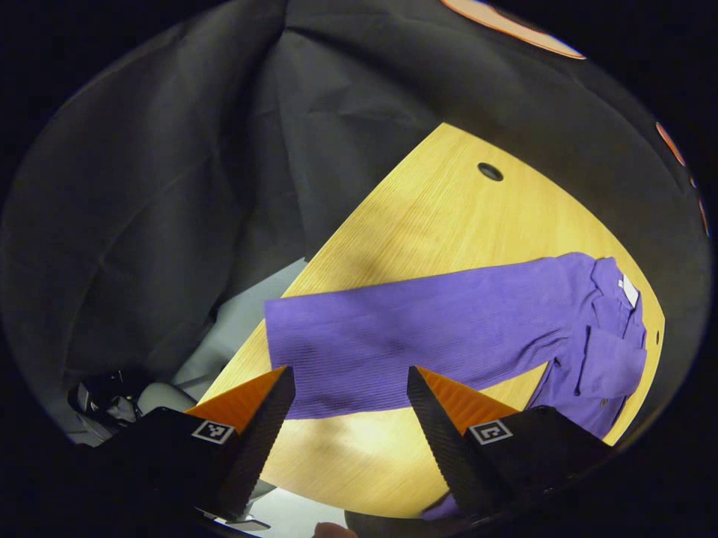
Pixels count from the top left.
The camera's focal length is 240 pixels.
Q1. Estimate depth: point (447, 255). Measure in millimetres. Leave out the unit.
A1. 288

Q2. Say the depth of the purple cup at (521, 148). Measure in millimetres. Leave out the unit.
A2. No purple cup in view.

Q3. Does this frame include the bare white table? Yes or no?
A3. No.

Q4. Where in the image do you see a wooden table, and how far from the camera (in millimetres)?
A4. (425, 217), 314mm

